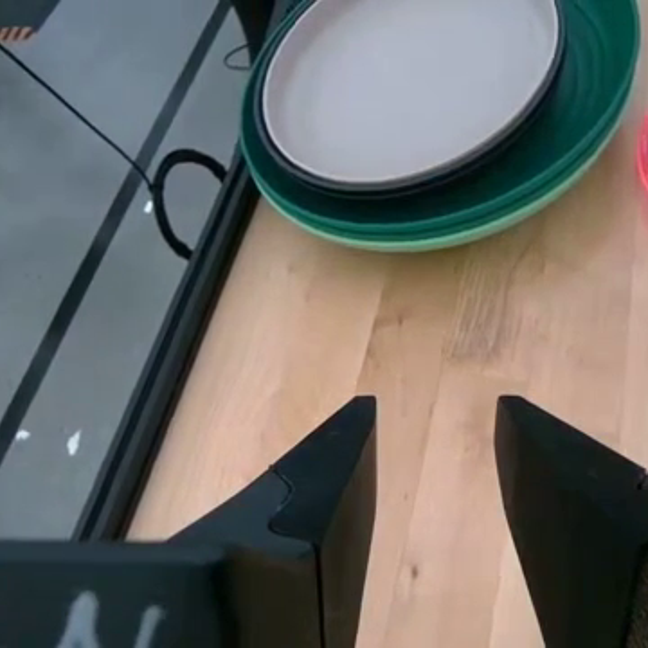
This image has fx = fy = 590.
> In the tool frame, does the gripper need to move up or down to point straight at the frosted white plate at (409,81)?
You'd move up.
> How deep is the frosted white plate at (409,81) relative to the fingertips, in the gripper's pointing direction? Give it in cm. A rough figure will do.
31 cm more.
